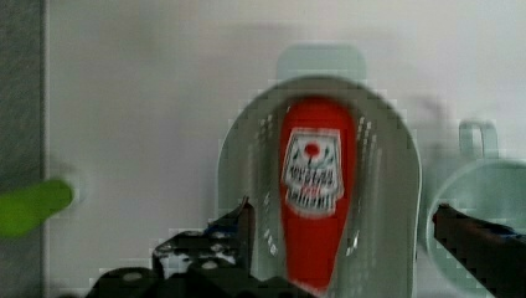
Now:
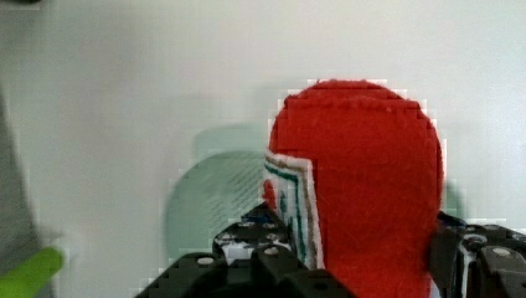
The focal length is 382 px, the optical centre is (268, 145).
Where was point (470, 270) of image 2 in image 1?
on the gripper
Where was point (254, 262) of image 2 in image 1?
on the gripper
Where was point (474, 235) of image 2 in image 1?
on the gripper
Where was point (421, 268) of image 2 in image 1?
moved
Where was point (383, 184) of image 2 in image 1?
moved
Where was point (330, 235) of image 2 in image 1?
moved
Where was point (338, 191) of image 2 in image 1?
moved
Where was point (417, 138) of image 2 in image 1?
moved
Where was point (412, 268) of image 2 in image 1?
moved
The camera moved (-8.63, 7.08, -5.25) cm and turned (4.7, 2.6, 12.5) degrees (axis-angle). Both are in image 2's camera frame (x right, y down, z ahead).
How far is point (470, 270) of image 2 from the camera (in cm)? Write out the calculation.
Same point in image 1: it moves with the camera, so can't triangulate
Estimated depth: about 11.6 cm
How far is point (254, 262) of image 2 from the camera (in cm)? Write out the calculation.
Same point in image 1: it moves with the camera, so can't triangulate
Estimated depth: about 10.8 cm
